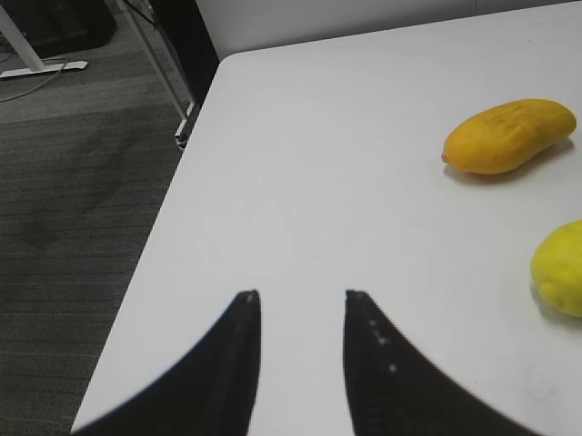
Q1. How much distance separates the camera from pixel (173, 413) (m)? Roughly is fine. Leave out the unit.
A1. 0.07

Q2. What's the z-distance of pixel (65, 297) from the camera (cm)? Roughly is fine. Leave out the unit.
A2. 135

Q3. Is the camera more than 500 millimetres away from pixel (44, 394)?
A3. yes

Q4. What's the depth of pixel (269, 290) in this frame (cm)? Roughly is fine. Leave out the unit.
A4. 37

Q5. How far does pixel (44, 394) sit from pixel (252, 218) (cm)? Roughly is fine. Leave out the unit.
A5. 109

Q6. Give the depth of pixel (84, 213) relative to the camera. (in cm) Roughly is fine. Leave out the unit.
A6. 156

